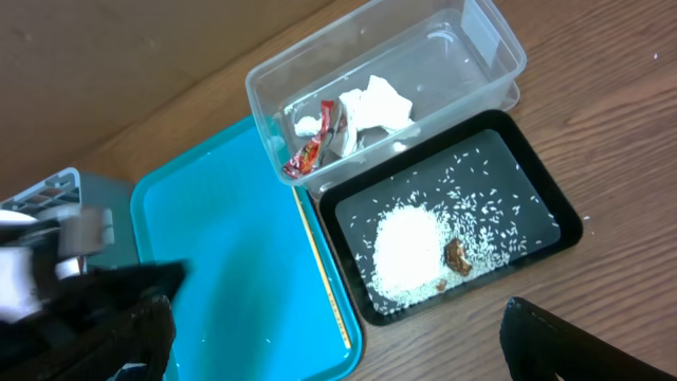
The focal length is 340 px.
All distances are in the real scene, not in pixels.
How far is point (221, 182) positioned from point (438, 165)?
34.3 centimetres

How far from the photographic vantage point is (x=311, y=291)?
47.8 centimetres

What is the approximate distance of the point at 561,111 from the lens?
0.44 m

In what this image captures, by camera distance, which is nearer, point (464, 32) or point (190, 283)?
point (464, 32)

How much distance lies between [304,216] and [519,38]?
1.305 feet

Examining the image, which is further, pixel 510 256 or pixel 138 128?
pixel 138 128

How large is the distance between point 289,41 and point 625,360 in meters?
0.63

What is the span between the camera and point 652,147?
1.316ft

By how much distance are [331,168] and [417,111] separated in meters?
0.17

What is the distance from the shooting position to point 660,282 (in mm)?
369

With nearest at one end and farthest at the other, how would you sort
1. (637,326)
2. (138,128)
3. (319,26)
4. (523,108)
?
(637,326), (523,108), (319,26), (138,128)

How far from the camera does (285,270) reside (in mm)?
497

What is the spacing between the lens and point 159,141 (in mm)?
634

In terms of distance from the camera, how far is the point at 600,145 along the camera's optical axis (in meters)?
0.42

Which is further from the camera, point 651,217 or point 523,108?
point 523,108

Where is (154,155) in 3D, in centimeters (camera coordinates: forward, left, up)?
(62.9, 33.2, 6.2)

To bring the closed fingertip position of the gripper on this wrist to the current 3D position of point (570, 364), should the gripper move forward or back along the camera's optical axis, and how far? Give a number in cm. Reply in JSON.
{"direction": "back", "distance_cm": 2.7}

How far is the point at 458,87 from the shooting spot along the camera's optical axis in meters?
0.48

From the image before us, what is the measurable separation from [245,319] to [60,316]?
27.4 centimetres

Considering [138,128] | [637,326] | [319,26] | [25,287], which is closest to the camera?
[25,287]

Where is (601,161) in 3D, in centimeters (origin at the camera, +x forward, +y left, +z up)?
(41.3, -32.3, 3.3)

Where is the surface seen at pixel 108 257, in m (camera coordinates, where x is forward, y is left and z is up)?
(0.517, 0.345, -0.105)

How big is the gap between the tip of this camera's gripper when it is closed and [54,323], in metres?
0.26

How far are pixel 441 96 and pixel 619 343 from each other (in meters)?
0.36

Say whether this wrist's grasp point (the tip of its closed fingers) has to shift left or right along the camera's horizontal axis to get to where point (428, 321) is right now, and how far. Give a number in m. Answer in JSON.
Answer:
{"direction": "right", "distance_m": 0.117}

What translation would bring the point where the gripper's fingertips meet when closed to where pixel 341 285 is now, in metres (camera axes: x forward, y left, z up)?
(0.366, -0.008, -0.094)

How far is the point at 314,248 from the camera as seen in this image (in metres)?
0.49
